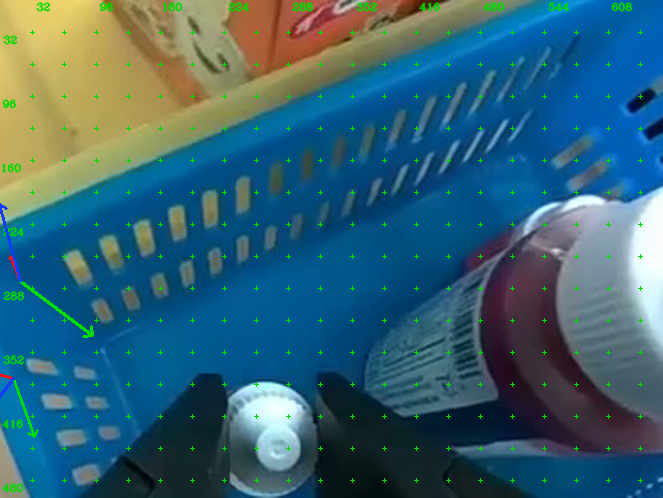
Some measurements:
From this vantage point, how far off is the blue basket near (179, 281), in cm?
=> 15.0 centimetres or so.
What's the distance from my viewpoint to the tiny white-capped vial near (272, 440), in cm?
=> Roughly 9.4 centimetres from the viewpoint.
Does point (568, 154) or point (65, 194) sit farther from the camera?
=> Point (568, 154) sits farther back.
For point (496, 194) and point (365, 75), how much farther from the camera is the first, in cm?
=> Close to 6.2 centimetres.
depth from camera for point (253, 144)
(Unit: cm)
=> 11.6 centimetres or so.
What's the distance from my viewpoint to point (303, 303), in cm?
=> It's roughly 16.9 centimetres from the lens.
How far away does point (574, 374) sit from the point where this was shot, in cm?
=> 8.8 centimetres.
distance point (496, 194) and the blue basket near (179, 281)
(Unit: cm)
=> roughly 8.7 centimetres
